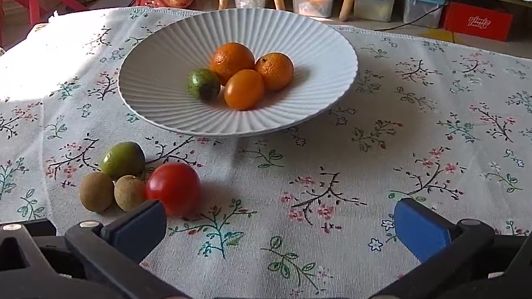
Of left or right, which half of the picture contains the part of the floral cloth at column 469, row 132?
[1] left
[2] right
2
Suppose the picture is drawn on a screen starting at its top row. Which shows up first, the red tomato at column 175, row 183 or the orange at column 244, row 90?
[1] the red tomato
[2] the orange
2
Turn this picture through a full turn: is the floral cloth at column 469, row 132 then on the right or left of it?
[1] left
[2] right
2
